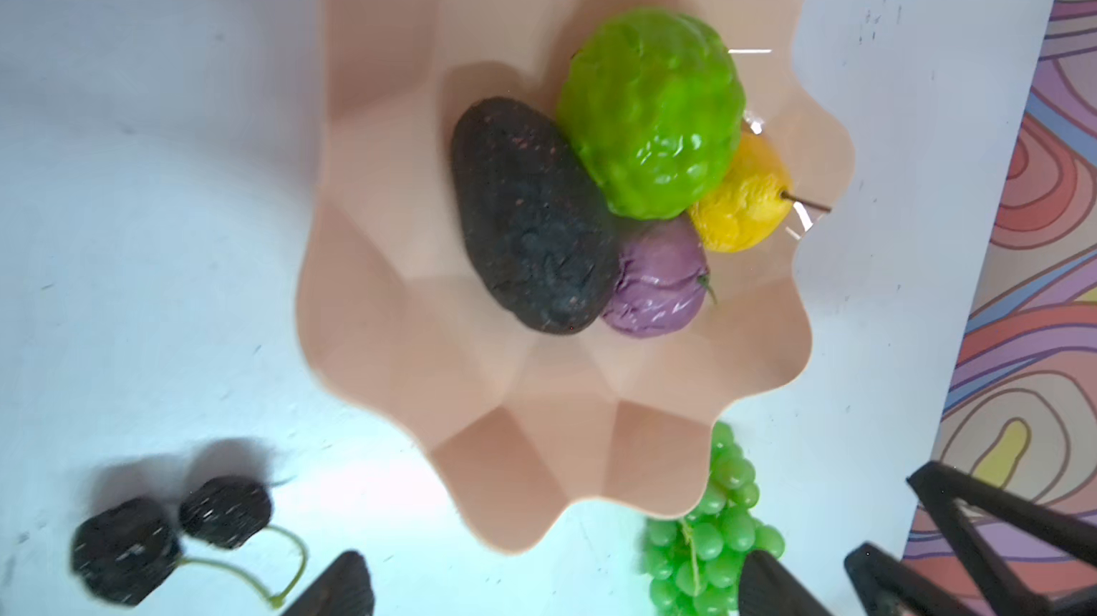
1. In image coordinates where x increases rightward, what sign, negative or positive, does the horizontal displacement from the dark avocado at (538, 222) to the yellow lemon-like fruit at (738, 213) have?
positive
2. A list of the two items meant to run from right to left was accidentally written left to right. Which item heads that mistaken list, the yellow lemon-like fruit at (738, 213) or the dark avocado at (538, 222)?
the dark avocado
